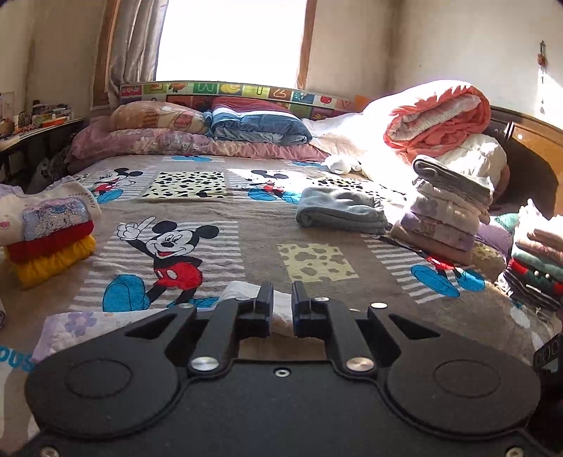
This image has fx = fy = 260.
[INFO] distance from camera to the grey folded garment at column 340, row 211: 62 centimetres
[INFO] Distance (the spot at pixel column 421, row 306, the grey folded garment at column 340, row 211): 30 centimetres
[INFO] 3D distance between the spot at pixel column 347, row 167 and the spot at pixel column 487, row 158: 63 centimetres
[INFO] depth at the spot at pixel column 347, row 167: 117 centimetres
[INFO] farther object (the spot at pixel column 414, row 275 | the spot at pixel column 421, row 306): The spot at pixel column 414, row 275
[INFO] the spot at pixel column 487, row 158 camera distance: 74 centimetres
